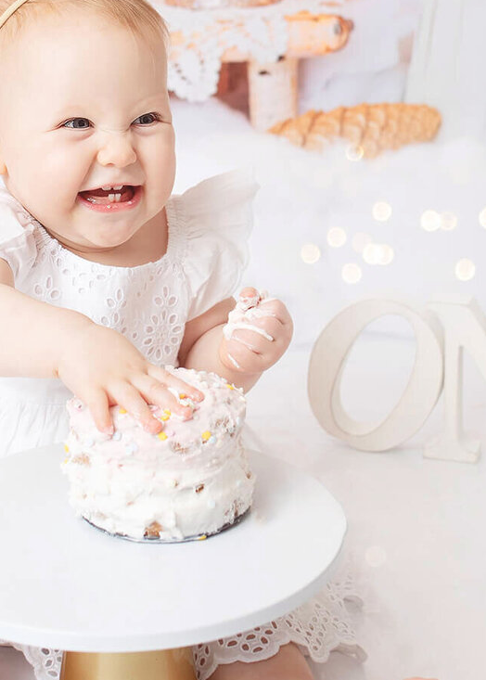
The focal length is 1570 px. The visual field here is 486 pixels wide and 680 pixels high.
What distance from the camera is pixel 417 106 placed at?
2.68 metres

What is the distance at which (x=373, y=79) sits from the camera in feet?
8.98

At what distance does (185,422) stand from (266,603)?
0.52ft

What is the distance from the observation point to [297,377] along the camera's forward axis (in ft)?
7.45

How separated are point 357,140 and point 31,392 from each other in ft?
4.26

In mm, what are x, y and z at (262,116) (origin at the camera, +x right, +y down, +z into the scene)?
(35, -387, 2710)

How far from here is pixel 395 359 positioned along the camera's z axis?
2333 millimetres

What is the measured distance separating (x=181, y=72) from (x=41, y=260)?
121 cm

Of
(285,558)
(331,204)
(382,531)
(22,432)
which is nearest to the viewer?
(285,558)

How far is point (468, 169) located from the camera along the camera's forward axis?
2.64m

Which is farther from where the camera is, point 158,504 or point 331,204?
point 331,204

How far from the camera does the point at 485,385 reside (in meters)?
2.26

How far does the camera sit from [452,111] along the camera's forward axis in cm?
267

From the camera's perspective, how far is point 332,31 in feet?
8.85

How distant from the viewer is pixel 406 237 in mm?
2533

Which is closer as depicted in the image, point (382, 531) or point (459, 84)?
point (382, 531)

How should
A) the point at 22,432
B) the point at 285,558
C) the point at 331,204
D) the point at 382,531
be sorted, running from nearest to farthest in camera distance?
the point at 285,558
the point at 22,432
the point at 382,531
the point at 331,204

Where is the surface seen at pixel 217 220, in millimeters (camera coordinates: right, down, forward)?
(-26, -123, 1623)

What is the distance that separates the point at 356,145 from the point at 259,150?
0.55 ft

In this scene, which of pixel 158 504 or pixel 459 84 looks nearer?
pixel 158 504

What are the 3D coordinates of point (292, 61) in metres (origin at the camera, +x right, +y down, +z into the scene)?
(0.09, -0.48, 2.69)

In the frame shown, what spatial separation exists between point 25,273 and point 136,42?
247 millimetres

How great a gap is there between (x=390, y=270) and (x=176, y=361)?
96cm
